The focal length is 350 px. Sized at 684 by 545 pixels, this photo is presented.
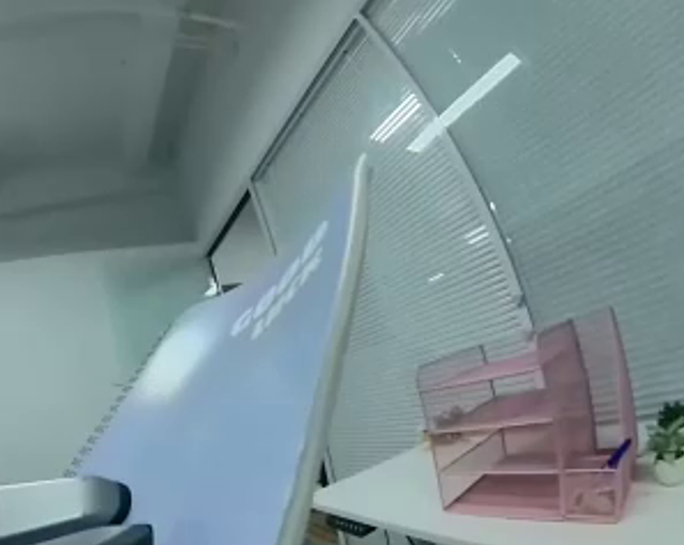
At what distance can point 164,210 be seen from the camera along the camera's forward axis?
277.3 centimetres

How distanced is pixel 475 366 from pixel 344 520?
0.457 metres

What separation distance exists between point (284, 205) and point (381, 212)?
661mm

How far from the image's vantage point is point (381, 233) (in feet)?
4.806

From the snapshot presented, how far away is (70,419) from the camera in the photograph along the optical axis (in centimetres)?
158.8

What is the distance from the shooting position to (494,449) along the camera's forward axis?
766 millimetres

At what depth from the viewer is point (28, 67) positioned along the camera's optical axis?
160.0 centimetres

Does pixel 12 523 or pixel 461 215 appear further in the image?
pixel 461 215

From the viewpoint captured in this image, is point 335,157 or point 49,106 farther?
point 49,106

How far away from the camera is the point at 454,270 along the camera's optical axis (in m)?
1.235

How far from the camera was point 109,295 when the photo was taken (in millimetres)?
2139

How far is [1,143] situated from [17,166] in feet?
0.960

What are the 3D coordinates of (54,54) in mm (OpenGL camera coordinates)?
(-1623, 1582, -1652)

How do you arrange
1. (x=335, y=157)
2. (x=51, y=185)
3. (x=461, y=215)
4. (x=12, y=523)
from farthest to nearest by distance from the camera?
(x=51, y=185) > (x=335, y=157) > (x=461, y=215) > (x=12, y=523)

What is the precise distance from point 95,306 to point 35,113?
62.05 inches

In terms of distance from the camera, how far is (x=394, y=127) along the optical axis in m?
1.376

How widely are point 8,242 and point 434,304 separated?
2813 millimetres

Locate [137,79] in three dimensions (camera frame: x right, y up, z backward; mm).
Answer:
(-1275, 1461, -2120)

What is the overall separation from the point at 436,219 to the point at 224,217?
62.62 inches

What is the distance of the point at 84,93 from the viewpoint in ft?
6.614

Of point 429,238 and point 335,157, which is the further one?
point 335,157

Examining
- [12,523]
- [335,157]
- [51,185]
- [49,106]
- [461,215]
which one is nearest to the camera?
[12,523]

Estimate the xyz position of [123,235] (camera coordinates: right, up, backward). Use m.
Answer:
(-1.676, 0.376, -2.435)
